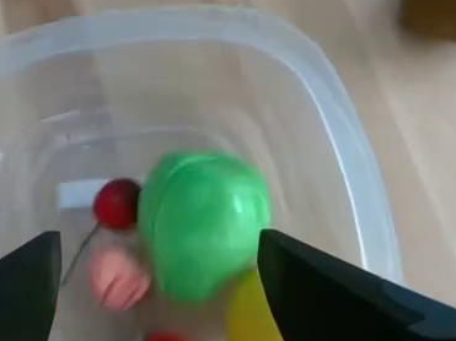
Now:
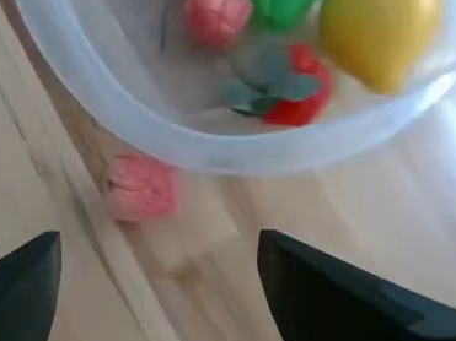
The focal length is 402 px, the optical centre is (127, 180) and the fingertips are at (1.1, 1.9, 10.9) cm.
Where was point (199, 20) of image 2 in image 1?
[92, 287]
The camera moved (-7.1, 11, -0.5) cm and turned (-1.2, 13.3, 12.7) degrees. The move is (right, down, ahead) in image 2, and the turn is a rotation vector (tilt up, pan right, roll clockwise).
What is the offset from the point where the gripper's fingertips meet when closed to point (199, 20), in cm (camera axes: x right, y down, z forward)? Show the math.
Same point in image 1: (92, 287)
Lens distortion: small
Corrected for the turn = (92, 287) rotated by (1.2, -13.3, -12.7) degrees = (21, 298)
Shift in y = 298 - 20 = 278 px
Pixels from centre = 298 - 180 = 118 px
Depth = (focal length × move down - pixels from centre × move ahead) / shift = (402 × 11 - 118 × (-0.5)) / 278 = (4422 - (-59)) / 278 = 4481 / 278 = 16.1 cm
Right of the camera = (x - centre x) × depth / focal length = (199 - 127) × 16.1 / 402 = 2.9 cm
Down from the camera = (y - centre y) × depth / focal length = (20 - 180) × 16.1 / 402 = -6.4 cm
From the fingertips = (right, down, depth) - fingertips = (2.9, -6.4, 16.1) - (1.1, 1.9, 10.9) = (1.8, -8.3, 5.2) cm
Between the fingers? no
